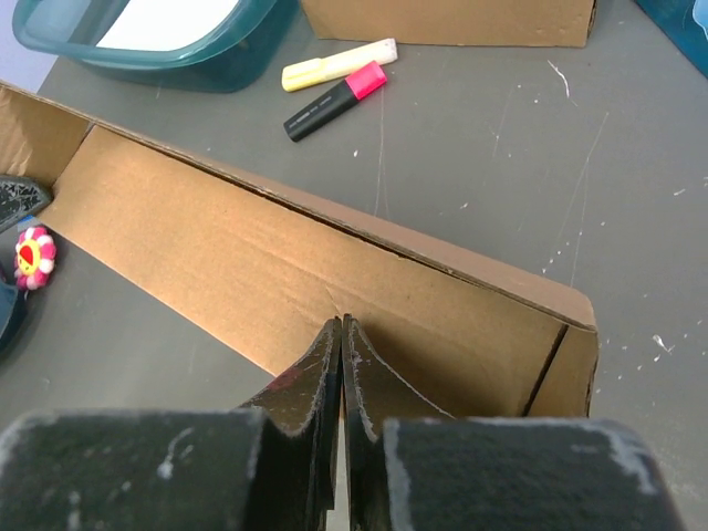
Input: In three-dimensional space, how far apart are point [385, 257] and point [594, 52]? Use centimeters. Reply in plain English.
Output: I'd say 31.6cm.
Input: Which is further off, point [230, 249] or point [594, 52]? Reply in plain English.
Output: Point [594, 52] is the farther one.
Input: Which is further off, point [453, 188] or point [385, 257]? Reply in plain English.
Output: Point [453, 188], it's more distant.
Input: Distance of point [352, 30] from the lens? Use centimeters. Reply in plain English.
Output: Point [352, 30] sits about 42.4cm away.
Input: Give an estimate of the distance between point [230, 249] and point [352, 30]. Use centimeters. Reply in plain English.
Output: Best guess: 33.8cm.
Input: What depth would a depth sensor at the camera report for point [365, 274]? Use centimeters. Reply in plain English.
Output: Somewhere near 15.6cm.
